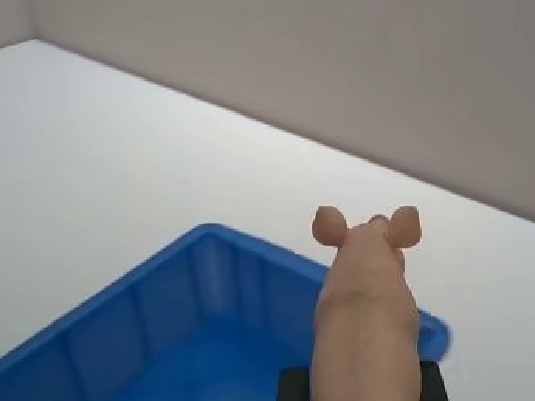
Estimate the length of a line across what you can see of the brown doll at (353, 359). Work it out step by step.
Real size ≈ 2.6 cm
Edge pixels: (314, 359), (417, 359)
Size in pixels = 417 - 314 = 103 px
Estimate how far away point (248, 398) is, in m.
0.364
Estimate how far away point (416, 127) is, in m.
0.570
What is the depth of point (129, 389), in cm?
36.4
